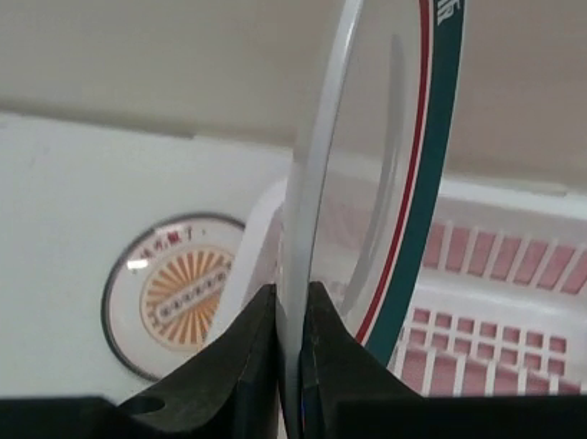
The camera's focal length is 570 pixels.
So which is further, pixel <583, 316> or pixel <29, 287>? Pixel <29, 287>.
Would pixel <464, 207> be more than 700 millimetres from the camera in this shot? No.
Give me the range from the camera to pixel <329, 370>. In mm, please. 86 millimetres.
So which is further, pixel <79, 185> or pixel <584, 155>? Pixel <79, 185>.
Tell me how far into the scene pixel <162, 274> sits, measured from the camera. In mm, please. 586 millimetres.
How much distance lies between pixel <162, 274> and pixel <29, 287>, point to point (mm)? 148 millimetres.
